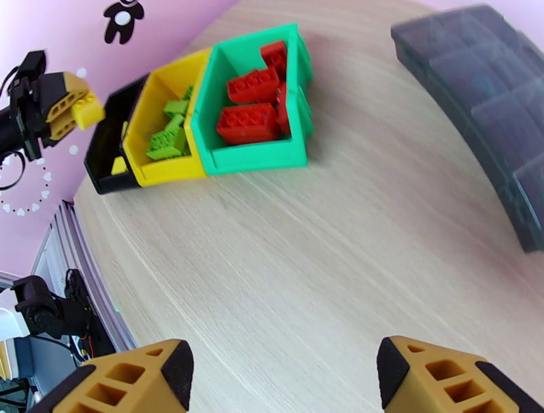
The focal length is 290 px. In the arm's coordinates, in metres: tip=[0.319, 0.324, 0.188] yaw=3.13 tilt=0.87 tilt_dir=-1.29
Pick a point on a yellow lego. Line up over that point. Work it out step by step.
Yellow lego: pixel (90, 111)
Where the gripper would land: (346, 326)
Offset right in the image ≈ -0.233 m
Offset up in the image ≈ 0.208 m
Image right, in the arm's axes = (cos(yaw), sin(yaw)) = (cos(3.13), sin(3.13)) = (-1.000, 0.012)
Image up, in the arm's axes = (-sin(yaw), cos(yaw)) = (-0.012, -1.000)
Move = offset right × image right + offset up × image up = -0.233 × (-1.000, 0.012) + 0.208 × (-0.012, -1.000) = (0.231, -0.211) m
Goal = tip + move = (0.319, 0.324) + (0.231, -0.211) = (0.550, 0.113) m
Distance to move = √(0.231² + (-0.211)²) = 0.313 m
Lined up before the move (within 0.02 m)? 0.313 ≥ 0.02, so no
